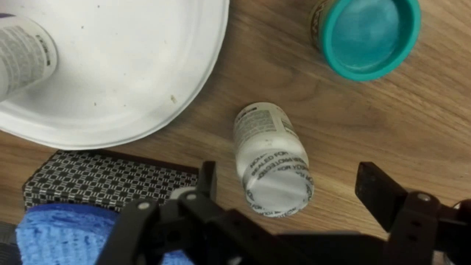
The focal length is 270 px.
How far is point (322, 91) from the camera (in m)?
0.215
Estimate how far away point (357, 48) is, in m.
0.151
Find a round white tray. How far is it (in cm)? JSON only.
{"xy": [147, 73], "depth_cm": 19.9}
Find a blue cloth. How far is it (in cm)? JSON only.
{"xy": [70, 231], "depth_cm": 16.1}
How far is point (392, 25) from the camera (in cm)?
14.5
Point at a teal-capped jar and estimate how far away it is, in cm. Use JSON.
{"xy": [368, 33], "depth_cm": 14.7}
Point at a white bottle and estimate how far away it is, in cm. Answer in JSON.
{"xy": [24, 55], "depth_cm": 15.3}
